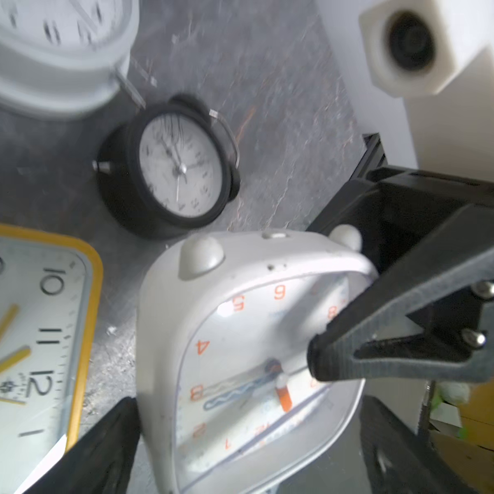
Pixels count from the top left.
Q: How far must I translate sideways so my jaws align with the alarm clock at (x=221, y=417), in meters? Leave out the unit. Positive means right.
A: -0.010
